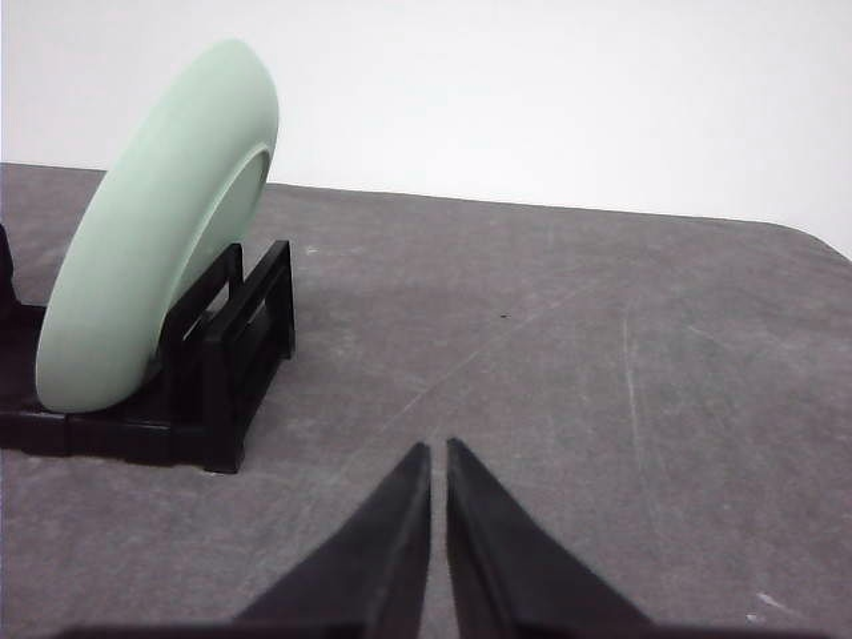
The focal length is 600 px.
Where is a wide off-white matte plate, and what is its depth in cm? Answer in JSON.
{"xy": [179, 196], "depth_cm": 22.7}
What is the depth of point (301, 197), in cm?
66.5
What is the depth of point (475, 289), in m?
0.500
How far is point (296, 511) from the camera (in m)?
0.279
